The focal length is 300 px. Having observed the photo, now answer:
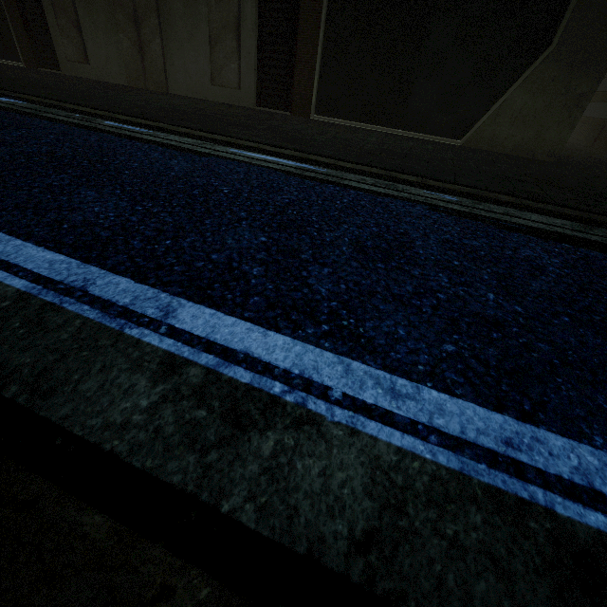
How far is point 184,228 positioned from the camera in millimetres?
2162

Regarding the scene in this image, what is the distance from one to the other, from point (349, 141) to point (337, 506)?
21.2 feet

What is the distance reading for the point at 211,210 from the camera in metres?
2.49

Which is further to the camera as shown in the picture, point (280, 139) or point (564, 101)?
point (564, 101)

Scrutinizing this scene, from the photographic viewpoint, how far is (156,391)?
1083 mm

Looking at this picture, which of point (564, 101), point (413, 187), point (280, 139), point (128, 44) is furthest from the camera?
point (128, 44)

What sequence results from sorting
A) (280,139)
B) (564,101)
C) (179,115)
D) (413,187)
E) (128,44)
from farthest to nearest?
(128,44) → (564,101) → (179,115) → (280,139) → (413,187)

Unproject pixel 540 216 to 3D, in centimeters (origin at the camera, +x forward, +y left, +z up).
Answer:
(350, -273, 100)

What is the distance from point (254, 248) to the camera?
2047 mm

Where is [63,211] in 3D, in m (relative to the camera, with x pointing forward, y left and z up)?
(2.15, 1.70, 0.66)

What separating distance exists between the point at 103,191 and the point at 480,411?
3.04m

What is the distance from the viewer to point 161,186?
9.20 feet

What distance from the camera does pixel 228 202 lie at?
105 inches

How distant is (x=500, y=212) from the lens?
343cm

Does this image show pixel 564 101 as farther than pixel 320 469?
Yes

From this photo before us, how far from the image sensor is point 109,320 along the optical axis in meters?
1.34

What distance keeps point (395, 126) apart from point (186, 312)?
28.6ft

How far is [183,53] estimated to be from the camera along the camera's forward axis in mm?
9031

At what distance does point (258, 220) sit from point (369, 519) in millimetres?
2099

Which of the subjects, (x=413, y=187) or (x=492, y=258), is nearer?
(x=492, y=258)

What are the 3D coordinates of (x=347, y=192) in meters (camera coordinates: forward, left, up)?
(3.38, -0.49, 1.24)

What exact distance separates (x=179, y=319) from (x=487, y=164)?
259 inches

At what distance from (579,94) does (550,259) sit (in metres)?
6.98
